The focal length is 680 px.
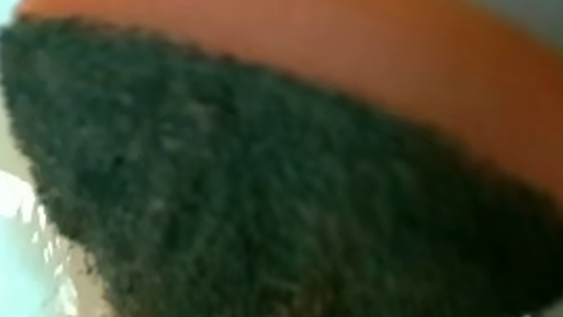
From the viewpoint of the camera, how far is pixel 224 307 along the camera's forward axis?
0.234 feet

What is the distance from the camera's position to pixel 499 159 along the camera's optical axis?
0.087 meters

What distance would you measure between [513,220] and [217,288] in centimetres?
4.1

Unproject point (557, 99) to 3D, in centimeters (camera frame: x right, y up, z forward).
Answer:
(3.4, 0.8, 8.8)

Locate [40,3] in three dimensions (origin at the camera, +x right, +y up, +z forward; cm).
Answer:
(-3.0, 1.9, 8.0)

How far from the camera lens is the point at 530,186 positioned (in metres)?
0.090

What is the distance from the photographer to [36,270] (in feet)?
0.318

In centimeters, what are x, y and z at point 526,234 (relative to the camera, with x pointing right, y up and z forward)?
(3.1, -0.9, 9.2)

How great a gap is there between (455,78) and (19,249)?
64 mm

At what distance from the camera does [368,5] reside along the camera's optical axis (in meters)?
0.079

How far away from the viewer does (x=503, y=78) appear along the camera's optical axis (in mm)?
85

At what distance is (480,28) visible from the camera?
8.4cm

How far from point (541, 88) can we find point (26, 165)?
6.8 cm

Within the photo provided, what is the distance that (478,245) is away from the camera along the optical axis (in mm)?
89

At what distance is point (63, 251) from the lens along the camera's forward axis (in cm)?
9.5
